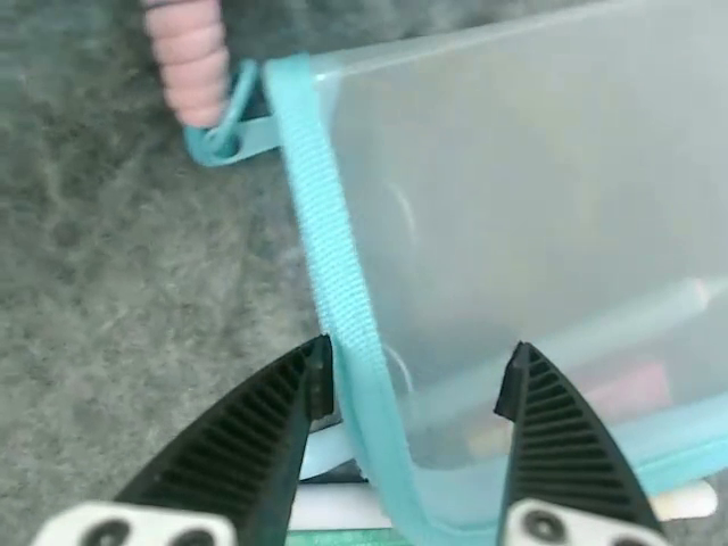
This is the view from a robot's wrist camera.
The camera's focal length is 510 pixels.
(1) Is the distance from the camera to the point at (143,520) smaller than the distance from the camera to the point at (80,223)?
1. Yes
2. No
Solution: 1
(2) Estimate depth: the point at (197,342).
1. 99 mm
2. 69 mm
3. 141 mm
Solution: 3
(3) Distance of the point at (117,232) from the lens?
1. 134 mm
2. 72 mm
3. 38 mm
Solution: 1
(4) i need the depth for the point at (513,276)
1. 288 mm
2. 145 mm
Solution: 2
(5) Find the distance between the point at (129,256) and the camera.
1. 135 mm
2. 280 mm
3. 578 mm
Solution: 1
(6) what depth is the point at (87,232) at
1. 223 mm
2. 133 mm
Solution: 2
